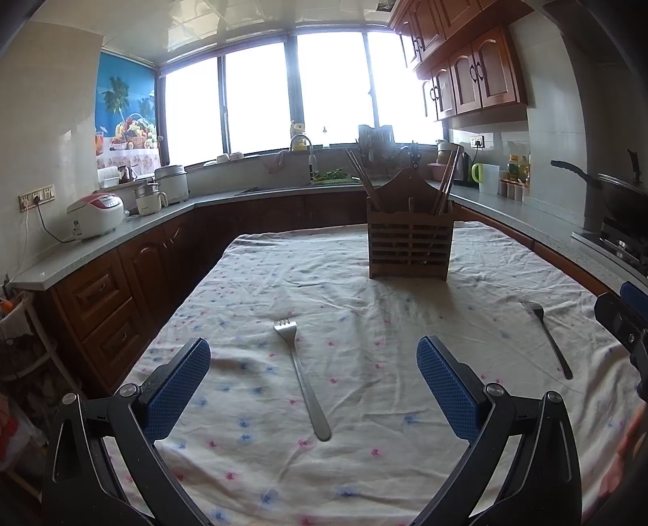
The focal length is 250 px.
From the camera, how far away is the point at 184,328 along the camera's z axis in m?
0.320

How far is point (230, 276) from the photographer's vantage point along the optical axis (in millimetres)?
476

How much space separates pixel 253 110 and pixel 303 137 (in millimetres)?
676

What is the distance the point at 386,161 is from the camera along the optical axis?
160.1 centimetres

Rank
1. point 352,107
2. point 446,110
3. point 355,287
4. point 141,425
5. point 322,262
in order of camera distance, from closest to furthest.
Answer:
point 141,425 < point 355,287 < point 322,262 < point 446,110 < point 352,107

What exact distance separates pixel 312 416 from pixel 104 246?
39.31 inches

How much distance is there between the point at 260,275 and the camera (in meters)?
0.468

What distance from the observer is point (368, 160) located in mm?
1627

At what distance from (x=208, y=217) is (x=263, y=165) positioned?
0.668 m

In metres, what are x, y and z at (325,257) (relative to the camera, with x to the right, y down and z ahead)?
(0.030, -0.018, 0.525)

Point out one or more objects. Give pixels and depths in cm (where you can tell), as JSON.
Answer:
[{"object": "steel fork", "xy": [302, 378], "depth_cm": 23.3}, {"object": "flowered tablecloth", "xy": [365, 324], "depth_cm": 30.7}, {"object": "sink", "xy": [278, 189], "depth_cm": 143.4}, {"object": "wooden utensil holder", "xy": [410, 239], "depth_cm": 38.2}, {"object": "wok", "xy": [620, 194]}]

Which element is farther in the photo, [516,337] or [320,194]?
[320,194]

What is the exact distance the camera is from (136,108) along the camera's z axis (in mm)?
1432

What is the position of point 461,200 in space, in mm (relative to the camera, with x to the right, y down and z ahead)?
(630, -275, 886)

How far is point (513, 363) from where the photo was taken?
0.639 ft

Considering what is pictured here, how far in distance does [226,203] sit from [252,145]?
876mm

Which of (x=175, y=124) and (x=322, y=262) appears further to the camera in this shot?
(x=175, y=124)

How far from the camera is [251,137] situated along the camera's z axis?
1.949m
